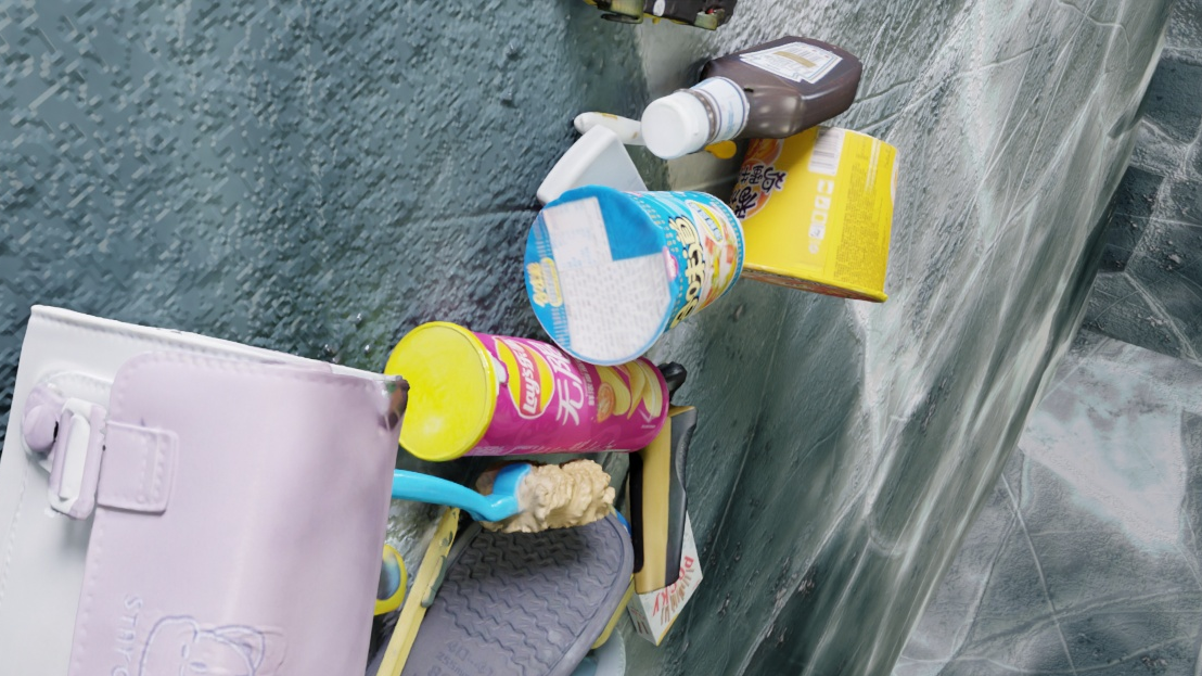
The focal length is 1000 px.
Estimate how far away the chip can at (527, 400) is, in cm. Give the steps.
Edge pixels: (407, 394), (667, 382)
Real span across the view ≈ 15.5 cm
Span in the image = √((667 - 407)² + (394 - 382)²) = 260 px
Distance from the camera = focal length · real span / span in the image = 1000 · 15.5 / 260 = 59.6 cm
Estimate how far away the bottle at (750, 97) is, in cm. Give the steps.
Edge pixels: (641, 134), (862, 64)
Real span across the view ≈ 15.1 cm
Span in the image = √((862 - 641)² + (134 - 64)²) = 232 px
Distance from the camera = focal length · real span / span in the image = 1000 · 15.1 / 232 = 65.1 cm
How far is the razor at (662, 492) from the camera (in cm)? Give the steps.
Edge pixels: (670, 362), (644, 594)
Real span across the view ≈ 16.9 cm
Span in the image = √((670 - 644)² + (594 - 362)²) = 233 px
Distance from the camera = focal length · real span / span in the image = 1000 · 16.9 / 233 = 72.5 cm
